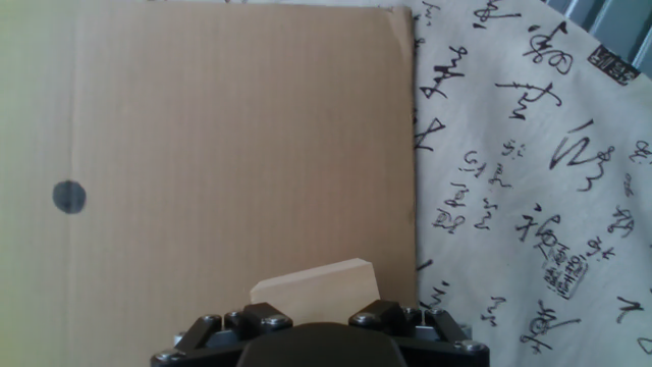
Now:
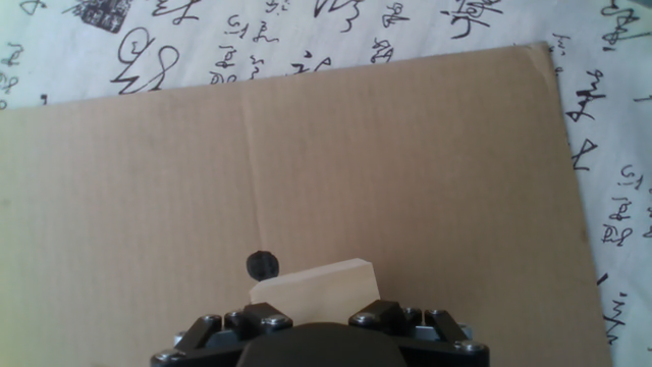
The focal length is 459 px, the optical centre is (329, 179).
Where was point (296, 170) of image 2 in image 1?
[121, 103]
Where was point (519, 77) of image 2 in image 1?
[375, 42]
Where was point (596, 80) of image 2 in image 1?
[458, 57]
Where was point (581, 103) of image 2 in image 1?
[436, 79]
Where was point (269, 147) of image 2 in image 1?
[96, 74]
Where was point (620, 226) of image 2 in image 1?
[454, 213]
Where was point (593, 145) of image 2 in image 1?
[441, 125]
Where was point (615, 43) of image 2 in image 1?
[486, 20]
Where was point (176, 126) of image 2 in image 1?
[4, 39]
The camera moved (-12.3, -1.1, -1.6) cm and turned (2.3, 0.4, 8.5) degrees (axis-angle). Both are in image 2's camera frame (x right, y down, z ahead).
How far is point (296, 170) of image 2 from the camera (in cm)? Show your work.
In image 1: (121, 103)
Lens distortion: small
With the camera's turn undone = (121, 103) rotated by (-2.3, -0.4, -8.5) degrees = (110, 153)
Parallax in x = 110 - 296 = -186 px
Pixels from centre = 110 - 329 = -219 px
Depth = (focal length * move right - pixels from centre * move ahead) / parallax = (459 * (-12.3) - (-219) * (-1.6)) / (-186) = (-5645.7 - 350.4) / (-186) = -5996.1 / (-186) = 32.2 cm
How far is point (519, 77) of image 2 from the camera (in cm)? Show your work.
In image 1: (375, 42)
Lens distortion: small
With the camera's turn undone = (375, 42) rotated by (-2.3, -0.4, -8.5) degrees = (352, 57)
Parallax in x = 352 - 519 = -167 px
Pixels from centre = 352 - 329 = 23 px
Depth = (focal length * move right - pixels from centre * move ahead) / parallax = (459 * (-12.3) - 23 * (-1.6)) / (-167) = (-5645.7 - (-36.8)) / (-167) = -5608.9 / (-167) = 33.6 cm
